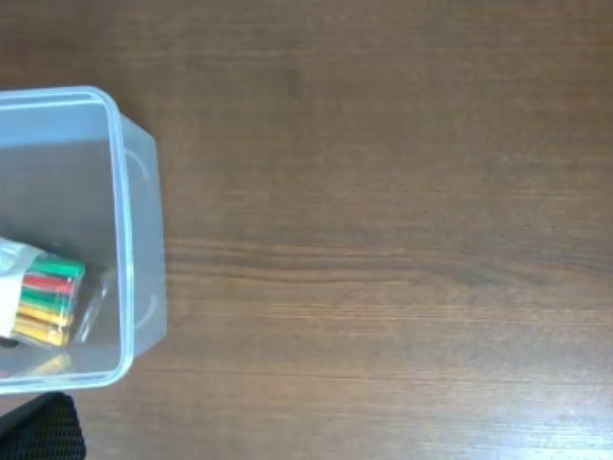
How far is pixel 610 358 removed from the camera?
1.357 feet

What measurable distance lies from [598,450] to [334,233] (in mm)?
258

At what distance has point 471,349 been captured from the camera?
0.425 metres

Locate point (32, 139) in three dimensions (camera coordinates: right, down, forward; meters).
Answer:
(-0.216, -0.072, 0.458)

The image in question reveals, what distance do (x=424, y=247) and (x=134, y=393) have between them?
253mm

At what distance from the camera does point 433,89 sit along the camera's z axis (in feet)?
1.421

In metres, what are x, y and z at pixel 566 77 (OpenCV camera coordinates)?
(0.203, -0.119, 0.422)

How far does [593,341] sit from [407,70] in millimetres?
252

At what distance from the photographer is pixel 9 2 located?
18.63 inches

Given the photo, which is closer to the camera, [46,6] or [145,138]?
[145,138]

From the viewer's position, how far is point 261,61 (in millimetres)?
449

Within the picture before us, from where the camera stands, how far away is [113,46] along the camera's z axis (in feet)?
1.517

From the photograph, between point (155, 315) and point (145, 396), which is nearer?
point (155, 315)

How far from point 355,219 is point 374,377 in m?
0.122

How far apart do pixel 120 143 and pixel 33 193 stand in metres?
0.150

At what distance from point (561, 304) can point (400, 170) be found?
6.30 inches

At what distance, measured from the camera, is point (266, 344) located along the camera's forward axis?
1.450 ft

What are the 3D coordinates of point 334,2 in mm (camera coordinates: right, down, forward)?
(23, -182, 444)

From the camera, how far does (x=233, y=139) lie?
0.449 m

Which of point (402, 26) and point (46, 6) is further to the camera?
point (46, 6)

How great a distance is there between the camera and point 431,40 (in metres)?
0.434
